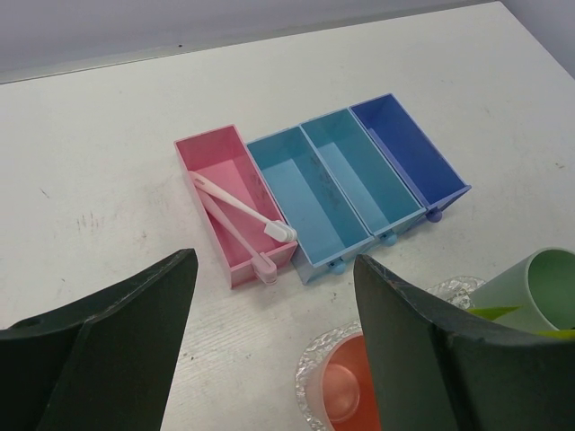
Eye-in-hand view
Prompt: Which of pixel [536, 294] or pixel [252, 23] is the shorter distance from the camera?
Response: pixel [536, 294]

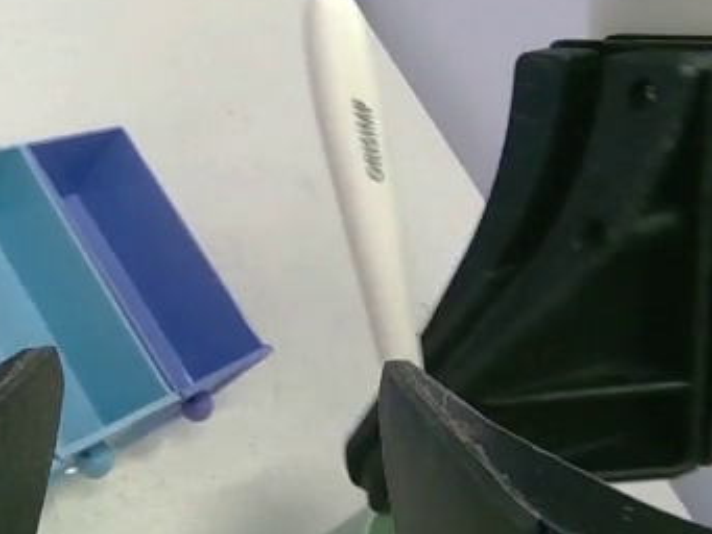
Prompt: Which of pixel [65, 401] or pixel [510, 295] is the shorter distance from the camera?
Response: pixel [510, 295]

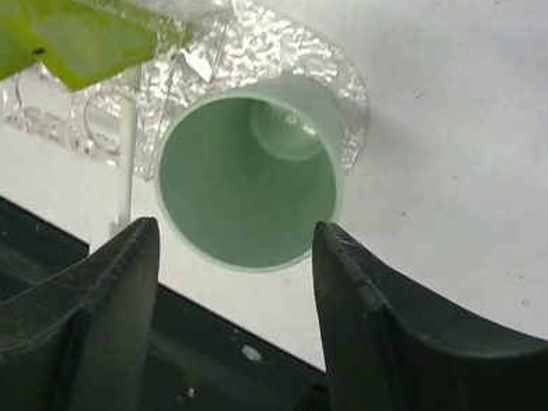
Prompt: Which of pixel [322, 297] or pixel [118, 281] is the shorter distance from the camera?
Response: pixel [118, 281]

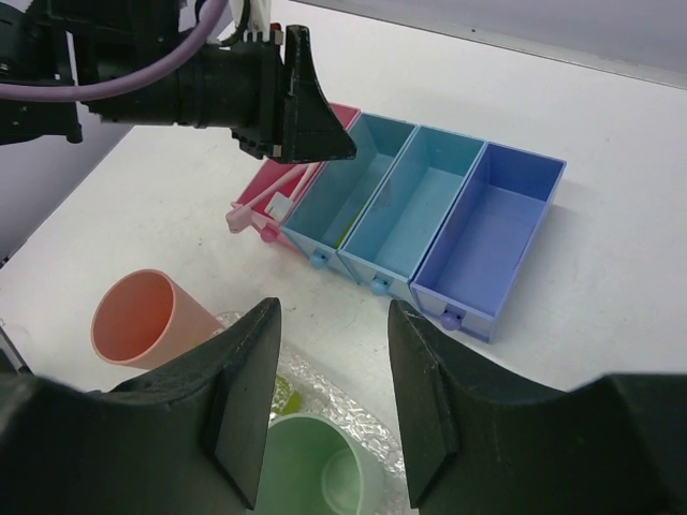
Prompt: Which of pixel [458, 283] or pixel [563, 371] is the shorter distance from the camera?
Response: pixel [563, 371]

